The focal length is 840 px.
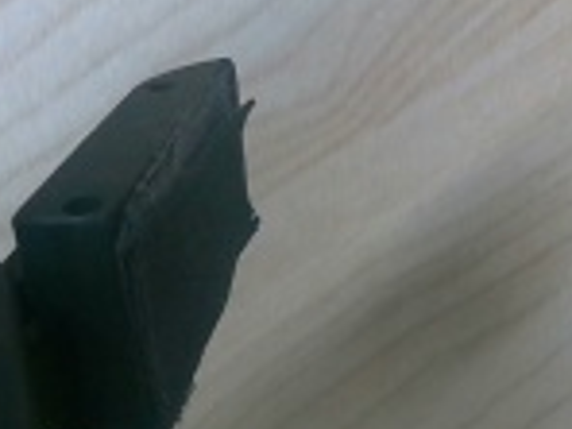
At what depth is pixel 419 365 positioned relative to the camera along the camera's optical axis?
140 mm

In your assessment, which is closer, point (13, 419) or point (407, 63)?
point (13, 419)

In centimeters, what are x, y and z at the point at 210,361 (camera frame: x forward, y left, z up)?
(14.5, 1.1, -2.4)

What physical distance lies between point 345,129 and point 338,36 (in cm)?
1.7

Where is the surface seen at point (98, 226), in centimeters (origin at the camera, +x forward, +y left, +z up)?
(7.6, 1.5, -0.1)

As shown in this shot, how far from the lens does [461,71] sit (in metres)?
0.14

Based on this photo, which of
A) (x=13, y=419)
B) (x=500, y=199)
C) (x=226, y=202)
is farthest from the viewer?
(x=500, y=199)

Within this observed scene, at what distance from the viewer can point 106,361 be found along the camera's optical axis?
8.1 cm

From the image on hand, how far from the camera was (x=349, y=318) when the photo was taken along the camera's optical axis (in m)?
0.14

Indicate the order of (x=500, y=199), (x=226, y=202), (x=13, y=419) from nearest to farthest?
1. (x=13, y=419)
2. (x=226, y=202)
3. (x=500, y=199)

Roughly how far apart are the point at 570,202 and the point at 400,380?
0.136 ft

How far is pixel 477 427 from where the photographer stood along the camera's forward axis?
13.8cm

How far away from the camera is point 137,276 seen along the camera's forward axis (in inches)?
3.11

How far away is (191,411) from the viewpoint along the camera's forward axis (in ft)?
0.47

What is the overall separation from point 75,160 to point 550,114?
86 millimetres

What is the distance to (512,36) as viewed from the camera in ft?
0.47

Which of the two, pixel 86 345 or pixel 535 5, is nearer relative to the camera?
pixel 86 345

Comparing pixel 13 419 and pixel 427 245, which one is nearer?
pixel 13 419

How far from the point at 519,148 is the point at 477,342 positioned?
0.03 m

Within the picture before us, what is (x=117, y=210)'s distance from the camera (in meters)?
0.08

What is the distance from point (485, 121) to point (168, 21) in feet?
0.19

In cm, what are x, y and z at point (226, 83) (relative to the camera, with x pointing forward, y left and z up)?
(10.4, 0.7, 1.6)

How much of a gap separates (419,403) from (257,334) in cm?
2.9
